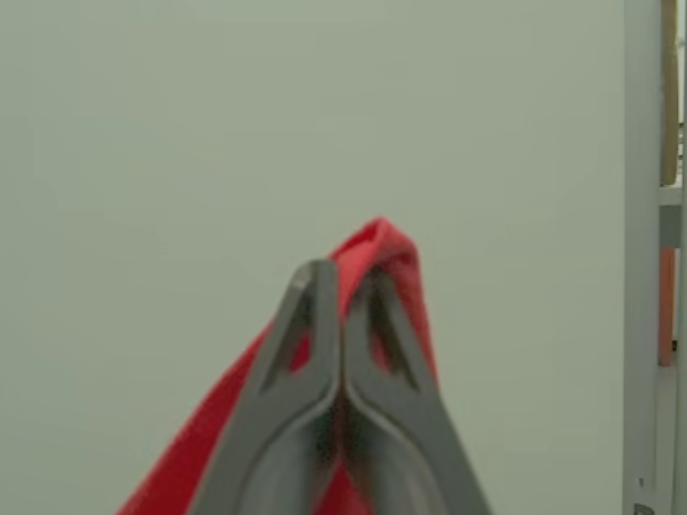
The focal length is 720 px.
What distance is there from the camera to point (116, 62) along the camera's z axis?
0.615 meters

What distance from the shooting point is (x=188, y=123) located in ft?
2.034

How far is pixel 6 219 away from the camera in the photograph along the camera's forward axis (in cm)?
63.4

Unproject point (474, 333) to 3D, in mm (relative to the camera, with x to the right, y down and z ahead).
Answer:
(116, 66, 635)

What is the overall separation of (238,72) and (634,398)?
1.467 feet

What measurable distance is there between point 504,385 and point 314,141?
0.271 m

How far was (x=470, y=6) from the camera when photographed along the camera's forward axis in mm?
603

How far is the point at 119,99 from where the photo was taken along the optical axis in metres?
0.619

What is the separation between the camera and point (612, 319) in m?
0.630

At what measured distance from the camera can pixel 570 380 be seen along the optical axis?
637 mm

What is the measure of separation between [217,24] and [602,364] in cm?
44.6

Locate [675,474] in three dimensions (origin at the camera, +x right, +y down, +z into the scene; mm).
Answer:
(293, 191, 640)

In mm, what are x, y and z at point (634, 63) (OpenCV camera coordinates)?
(244, -162, 602)

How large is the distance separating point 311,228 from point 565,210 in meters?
0.218

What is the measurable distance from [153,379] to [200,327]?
0.065 meters

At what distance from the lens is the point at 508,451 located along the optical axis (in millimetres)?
646

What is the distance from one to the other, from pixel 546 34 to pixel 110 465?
54.4 cm

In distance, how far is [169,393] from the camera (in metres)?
0.648
